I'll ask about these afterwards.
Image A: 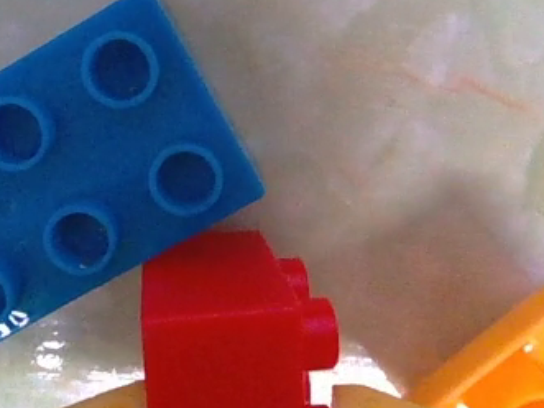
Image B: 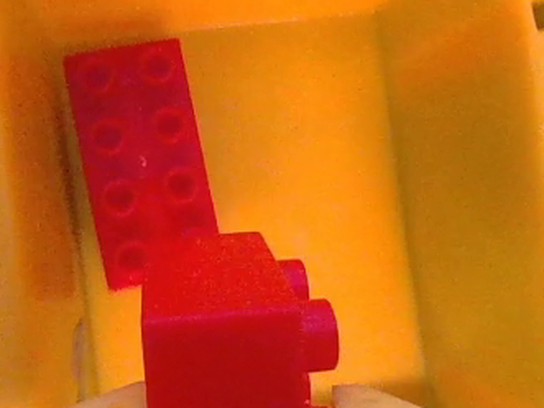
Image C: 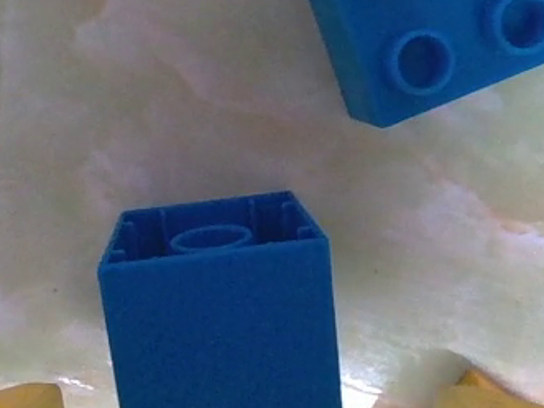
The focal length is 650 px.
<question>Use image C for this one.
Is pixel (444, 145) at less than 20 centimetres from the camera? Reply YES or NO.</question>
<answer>YES</answer>
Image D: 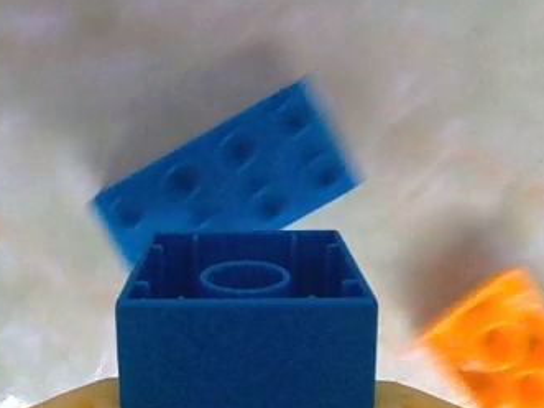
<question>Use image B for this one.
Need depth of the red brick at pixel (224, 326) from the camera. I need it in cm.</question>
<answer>Roughly 7.3 centimetres.</answer>
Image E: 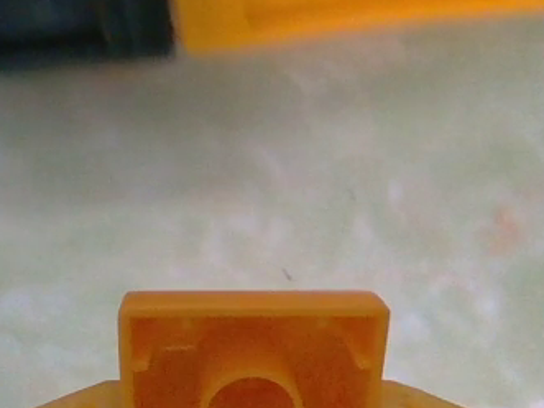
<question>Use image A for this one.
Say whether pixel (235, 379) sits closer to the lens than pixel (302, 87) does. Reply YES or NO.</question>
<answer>YES</answer>
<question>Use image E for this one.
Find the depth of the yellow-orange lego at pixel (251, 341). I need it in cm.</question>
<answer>I'd estimate 7.6 centimetres.</answer>
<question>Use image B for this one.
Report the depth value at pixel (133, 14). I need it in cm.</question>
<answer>That's 16.2 centimetres.</answer>
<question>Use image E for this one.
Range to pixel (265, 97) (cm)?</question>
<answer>I'd say 18.5 centimetres.</answer>
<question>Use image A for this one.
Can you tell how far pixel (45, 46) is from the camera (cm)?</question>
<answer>Looks like 8.1 centimetres.</answer>
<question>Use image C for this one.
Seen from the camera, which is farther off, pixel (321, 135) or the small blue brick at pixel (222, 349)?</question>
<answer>Pixel (321, 135), by depth.</answer>
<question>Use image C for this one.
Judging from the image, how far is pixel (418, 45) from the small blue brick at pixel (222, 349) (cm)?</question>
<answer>I get 5.2 centimetres.</answer>
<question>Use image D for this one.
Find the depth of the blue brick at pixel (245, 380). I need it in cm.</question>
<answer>It's 7.7 centimetres away.</answer>
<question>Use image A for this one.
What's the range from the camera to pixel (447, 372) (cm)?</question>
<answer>Approximately 10.2 centimetres.</answer>
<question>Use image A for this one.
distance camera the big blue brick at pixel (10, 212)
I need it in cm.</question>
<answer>Maybe 8.4 centimetres.</answer>
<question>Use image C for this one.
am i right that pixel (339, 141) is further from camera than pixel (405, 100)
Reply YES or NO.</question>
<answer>YES</answer>
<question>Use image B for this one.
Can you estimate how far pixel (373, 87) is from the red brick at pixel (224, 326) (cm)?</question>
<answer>It comes to 14.0 centimetres.</answer>
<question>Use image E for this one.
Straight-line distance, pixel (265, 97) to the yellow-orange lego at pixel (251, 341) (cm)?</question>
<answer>That's roughly 11.9 centimetres.</answer>
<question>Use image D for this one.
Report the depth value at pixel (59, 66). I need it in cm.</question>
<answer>Approximately 17.9 centimetres.</answer>
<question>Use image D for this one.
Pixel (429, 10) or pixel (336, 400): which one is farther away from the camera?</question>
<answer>I'd go with pixel (429, 10).</answer>
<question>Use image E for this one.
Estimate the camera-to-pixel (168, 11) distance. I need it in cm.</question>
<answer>About 14.1 centimetres.</answer>
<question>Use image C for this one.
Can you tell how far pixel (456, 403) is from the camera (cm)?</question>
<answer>8.6 centimetres from the camera.</answer>
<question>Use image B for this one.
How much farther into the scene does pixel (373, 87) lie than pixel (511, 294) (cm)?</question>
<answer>Roughly 5.3 centimetres farther from the camera.</answer>
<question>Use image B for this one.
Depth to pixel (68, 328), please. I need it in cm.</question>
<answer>I'd say 15.0 centimetres.</answer>
